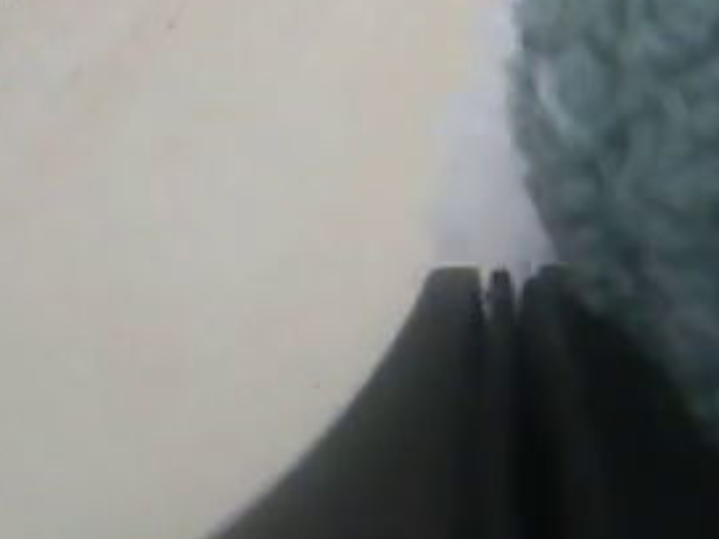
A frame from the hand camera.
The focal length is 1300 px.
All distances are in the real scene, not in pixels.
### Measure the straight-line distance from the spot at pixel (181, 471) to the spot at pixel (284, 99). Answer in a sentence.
The spot at pixel (284, 99) lies at a distance from the spot at pixel (181, 471) of about 95 mm.

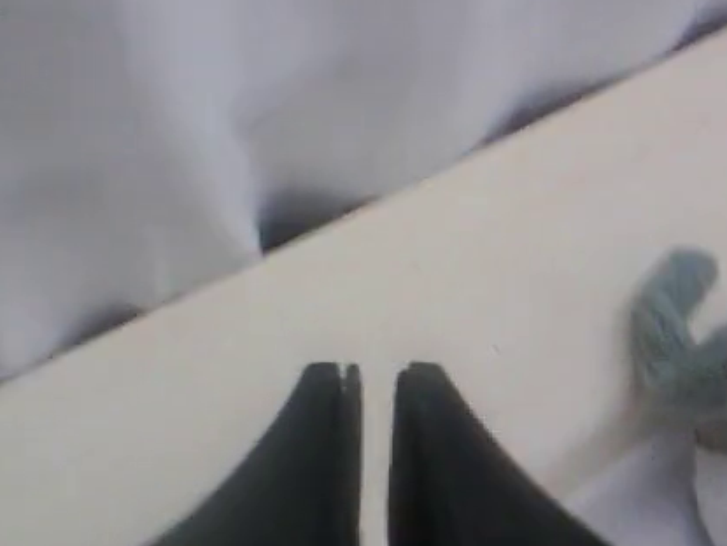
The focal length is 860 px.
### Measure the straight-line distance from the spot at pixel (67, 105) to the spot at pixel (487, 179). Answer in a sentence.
The spot at pixel (487, 179) lies at a distance from the spot at pixel (67, 105) of about 284 mm.

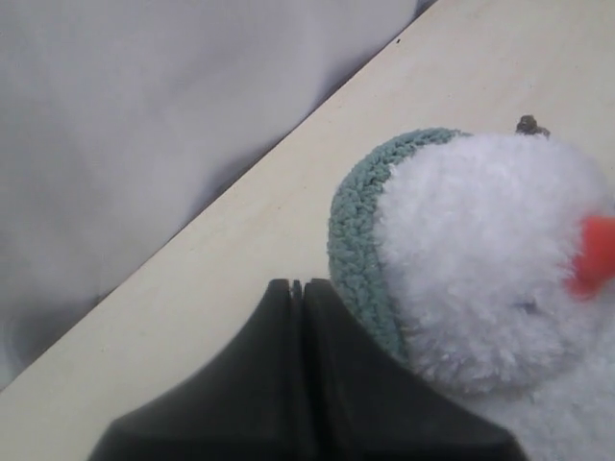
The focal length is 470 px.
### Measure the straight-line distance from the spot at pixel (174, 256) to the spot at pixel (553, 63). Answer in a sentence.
The spot at pixel (553, 63) lies at a distance from the spot at pixel (174, 256) of about 418 mm.

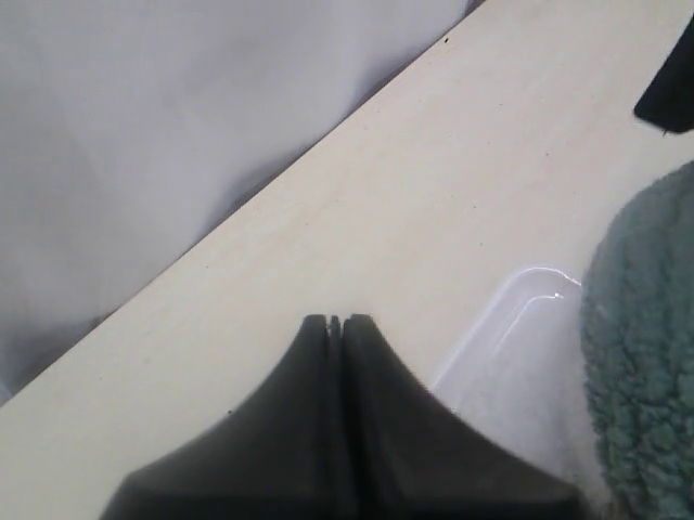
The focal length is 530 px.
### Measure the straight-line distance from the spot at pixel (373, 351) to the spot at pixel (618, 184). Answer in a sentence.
The spot at pixel (618, 184) lies at a distance from the spot at pixel (373, 351) of about 371 mm.

